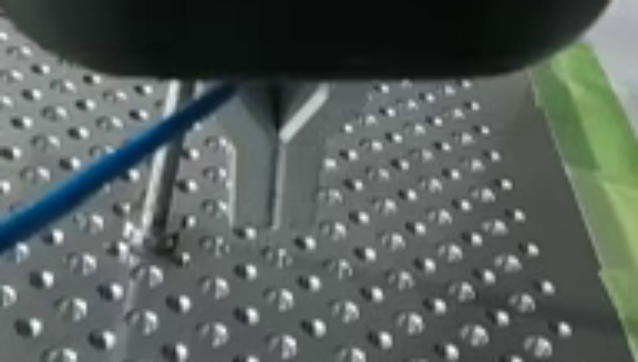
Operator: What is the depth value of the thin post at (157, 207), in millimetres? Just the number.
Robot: 303
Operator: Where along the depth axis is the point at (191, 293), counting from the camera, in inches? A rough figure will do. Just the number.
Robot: 12
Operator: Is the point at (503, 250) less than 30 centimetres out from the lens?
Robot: No.
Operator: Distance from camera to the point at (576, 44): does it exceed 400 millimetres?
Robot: Yes.
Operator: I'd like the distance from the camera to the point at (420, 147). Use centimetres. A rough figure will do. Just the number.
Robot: 40
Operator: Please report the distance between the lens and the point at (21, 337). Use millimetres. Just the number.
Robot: 261
